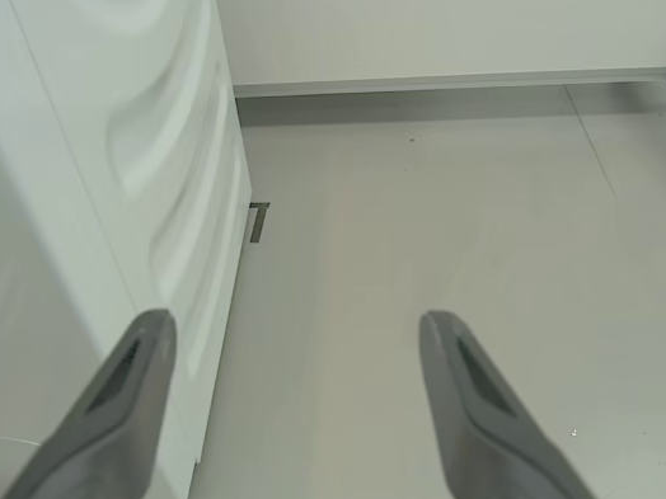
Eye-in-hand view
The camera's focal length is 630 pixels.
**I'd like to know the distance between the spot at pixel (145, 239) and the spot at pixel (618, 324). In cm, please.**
approx 46.3 cm

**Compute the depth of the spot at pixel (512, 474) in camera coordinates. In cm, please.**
The camera is 7.6 cm from the spot at pixel (512, 474).

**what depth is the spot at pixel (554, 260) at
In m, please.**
0.711 m, roughly.

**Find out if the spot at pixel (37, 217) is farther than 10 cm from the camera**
Yes.

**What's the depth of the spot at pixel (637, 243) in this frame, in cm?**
72.3 cm or so.

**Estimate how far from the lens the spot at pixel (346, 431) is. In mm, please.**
553 mm.

